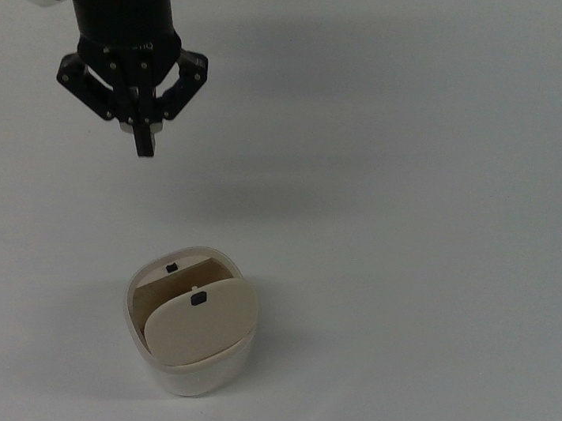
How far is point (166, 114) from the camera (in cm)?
61.4
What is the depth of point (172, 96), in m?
0.603
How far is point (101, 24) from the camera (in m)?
0.527
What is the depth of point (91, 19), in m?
0.526
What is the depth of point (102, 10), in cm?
51.8
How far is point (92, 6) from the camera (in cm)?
51.9
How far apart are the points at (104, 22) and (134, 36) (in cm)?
2.4
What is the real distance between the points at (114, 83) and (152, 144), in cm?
7.6
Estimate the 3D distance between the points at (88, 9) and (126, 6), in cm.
3.0
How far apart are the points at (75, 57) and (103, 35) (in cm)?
6.2
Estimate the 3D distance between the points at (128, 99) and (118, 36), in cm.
7.4
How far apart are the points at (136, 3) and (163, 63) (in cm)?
6.9
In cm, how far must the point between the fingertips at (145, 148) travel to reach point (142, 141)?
1.1
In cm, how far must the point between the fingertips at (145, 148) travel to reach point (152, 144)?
1.7
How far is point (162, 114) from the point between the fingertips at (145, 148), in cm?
5.5
